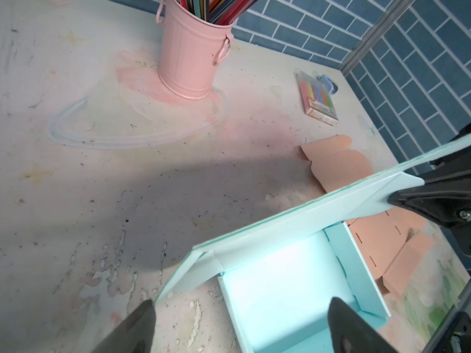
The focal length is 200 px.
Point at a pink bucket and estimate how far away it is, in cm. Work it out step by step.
Location: (195, 44)
Endpoints: (169, 89), (198, 18)
Apparent size = √((198 − 169)² + (89 − 18)²) = 77 px
Physical size ≈ 11.5 cm
Depth = focal length × physical size ÷ apparent size = 200 × 11.5 ÷ 77 = 29.9 cm
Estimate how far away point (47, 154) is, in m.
0.22
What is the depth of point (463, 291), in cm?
48.1
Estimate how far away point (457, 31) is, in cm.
53.7
